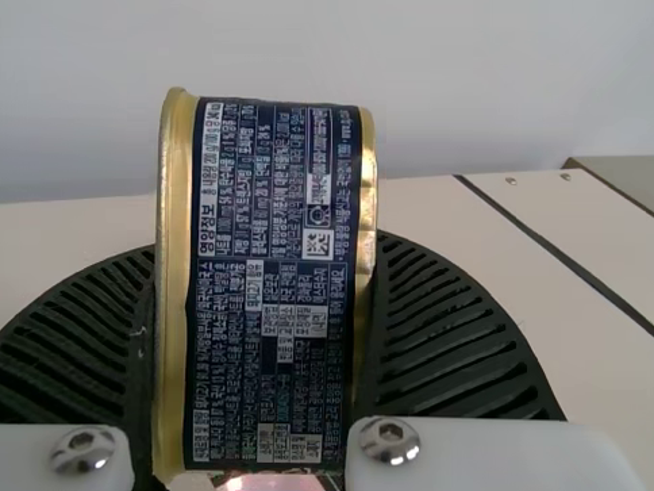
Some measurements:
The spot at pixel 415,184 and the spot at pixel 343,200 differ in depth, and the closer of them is the spot at pixel 343,200.
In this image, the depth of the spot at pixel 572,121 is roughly 765 mm.
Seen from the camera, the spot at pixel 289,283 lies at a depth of 109 mm.
